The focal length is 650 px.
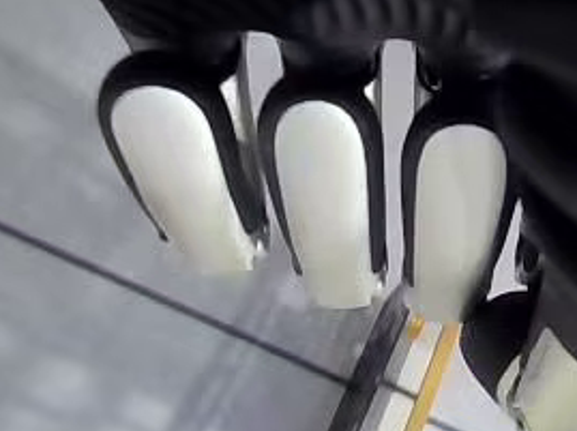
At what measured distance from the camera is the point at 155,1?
91 mm

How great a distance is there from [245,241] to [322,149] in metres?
0.026

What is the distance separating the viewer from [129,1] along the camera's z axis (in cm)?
9.3

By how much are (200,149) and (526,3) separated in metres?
0.062

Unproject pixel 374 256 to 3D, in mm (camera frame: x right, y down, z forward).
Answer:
(16, 8, 115)

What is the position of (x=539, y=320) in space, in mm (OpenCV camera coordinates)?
(34, 14, 82)

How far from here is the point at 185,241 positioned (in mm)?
119

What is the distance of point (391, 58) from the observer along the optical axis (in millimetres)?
109

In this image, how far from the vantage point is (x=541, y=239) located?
2.70 inches

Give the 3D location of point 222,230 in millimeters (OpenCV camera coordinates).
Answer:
(-11, 3, 116)

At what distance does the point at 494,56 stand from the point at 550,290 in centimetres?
3.0

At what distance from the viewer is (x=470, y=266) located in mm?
103

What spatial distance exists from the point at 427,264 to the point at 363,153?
2.3 cm

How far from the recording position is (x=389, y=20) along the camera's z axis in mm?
80

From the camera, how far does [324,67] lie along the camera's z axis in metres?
0.096

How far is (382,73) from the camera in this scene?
0.340ft
